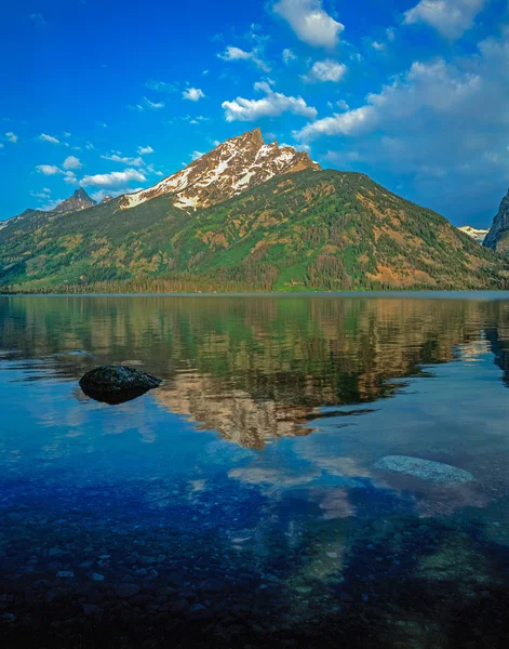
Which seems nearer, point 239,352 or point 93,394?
point 93,394

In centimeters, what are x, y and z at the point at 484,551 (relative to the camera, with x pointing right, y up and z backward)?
(576, -567, -1206)

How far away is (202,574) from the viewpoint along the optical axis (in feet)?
36.5

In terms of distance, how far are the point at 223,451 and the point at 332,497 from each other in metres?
6.05

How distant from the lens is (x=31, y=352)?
5638 cm

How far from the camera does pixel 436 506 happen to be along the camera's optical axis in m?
14.6

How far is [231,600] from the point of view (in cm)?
1017

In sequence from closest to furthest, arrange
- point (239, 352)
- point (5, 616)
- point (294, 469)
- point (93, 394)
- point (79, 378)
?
point (5, 616) → point (294, 469) → point (93, 394) → point (79, 378) → point (239, 352)

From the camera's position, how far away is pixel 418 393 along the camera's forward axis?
106 feet

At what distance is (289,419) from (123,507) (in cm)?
1235

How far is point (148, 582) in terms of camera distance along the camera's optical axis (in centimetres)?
1081

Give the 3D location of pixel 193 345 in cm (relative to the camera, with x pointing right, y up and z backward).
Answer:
(-753, -262, -5997)

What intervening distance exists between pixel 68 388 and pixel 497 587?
30949 mm

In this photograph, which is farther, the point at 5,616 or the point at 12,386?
the point at 12,386

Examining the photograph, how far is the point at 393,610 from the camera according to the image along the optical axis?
9.84m

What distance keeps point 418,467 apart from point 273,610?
386 inches

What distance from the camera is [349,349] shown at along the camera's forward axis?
53844 millimetres

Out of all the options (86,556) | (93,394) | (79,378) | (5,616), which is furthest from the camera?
(79,378)

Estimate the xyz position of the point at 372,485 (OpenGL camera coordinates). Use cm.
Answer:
(401, -547, -1642)

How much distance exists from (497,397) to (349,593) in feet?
79.7

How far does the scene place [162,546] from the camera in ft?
40.4

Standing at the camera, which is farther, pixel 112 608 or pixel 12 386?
pixel 12 386

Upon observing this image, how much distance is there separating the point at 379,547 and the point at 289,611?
346 cm
